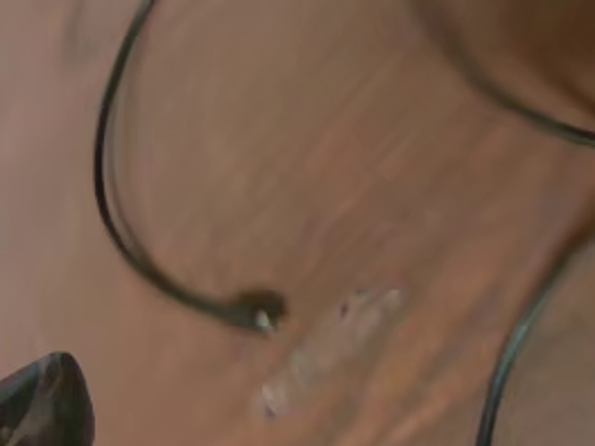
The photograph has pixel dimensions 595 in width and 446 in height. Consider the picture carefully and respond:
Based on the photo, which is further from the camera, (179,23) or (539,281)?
(179,23)

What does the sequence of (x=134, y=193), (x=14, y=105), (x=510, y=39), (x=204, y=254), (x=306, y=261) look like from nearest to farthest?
(x=510, y=39) → (x=306, y=261) → (x=204, y=254) → (x=134, y=193) → (x=14, y=105)

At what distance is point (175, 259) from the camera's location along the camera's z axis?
0.348 meters

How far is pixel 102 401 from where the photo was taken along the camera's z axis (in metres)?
0.371

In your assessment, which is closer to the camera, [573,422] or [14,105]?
[573,422]

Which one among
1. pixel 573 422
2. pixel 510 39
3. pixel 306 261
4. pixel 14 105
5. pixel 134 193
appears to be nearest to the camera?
pixel 573 422

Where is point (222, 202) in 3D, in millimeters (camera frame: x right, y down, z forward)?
(-31, -10, 333)

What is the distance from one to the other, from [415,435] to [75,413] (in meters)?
0.185

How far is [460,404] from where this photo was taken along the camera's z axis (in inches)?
10.10

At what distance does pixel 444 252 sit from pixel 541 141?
53mm

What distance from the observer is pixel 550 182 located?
23.9 centimetres

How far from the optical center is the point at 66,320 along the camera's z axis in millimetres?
392

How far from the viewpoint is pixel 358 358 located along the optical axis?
0.284 meters

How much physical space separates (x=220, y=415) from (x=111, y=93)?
0.167 m

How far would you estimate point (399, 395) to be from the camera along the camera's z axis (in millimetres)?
272

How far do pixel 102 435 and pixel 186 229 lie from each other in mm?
104

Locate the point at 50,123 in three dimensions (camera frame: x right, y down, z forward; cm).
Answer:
(-12.7, -5.4, 41.3)

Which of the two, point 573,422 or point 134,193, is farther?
point 134,193

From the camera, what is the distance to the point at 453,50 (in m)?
0.265

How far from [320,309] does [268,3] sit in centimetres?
13.5

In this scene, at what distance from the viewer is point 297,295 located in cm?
30.3

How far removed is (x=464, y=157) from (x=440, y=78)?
0.032 m

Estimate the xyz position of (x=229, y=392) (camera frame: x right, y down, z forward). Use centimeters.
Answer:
(-2.6, 7.0, 32.3)
